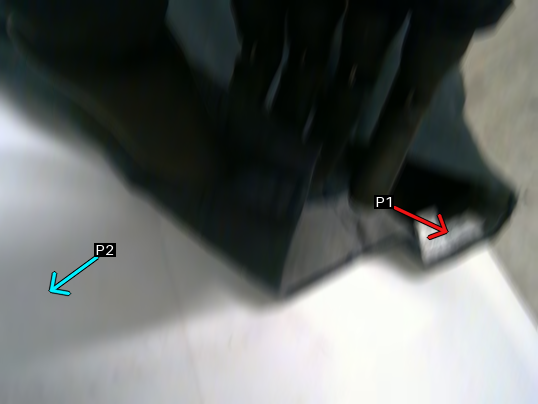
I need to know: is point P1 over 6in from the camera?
Yes.
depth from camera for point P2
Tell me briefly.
Relative to the camera, point P2 sits at a depth of 3.9in.
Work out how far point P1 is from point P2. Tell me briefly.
The Euclidean distance from point P1 to point P2 measures 10.3in.
